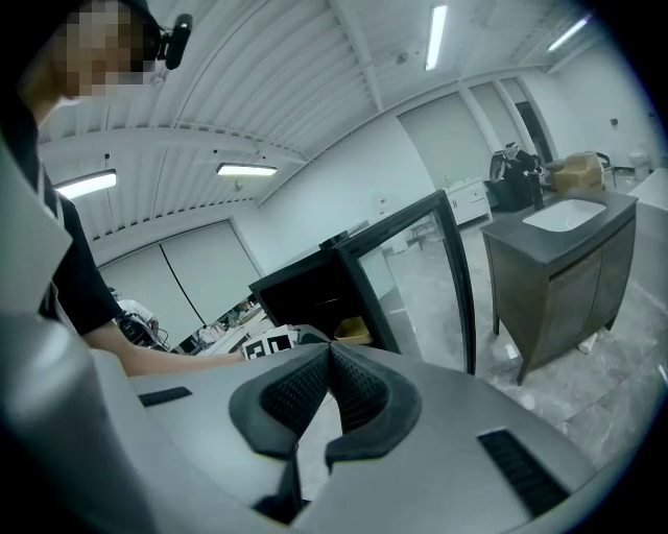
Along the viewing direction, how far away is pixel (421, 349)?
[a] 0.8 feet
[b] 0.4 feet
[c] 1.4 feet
c
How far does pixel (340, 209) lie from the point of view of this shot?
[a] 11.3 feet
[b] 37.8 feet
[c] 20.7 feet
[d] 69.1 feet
a
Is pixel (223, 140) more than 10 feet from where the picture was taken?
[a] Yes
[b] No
b
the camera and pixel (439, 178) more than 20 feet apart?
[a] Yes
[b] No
b
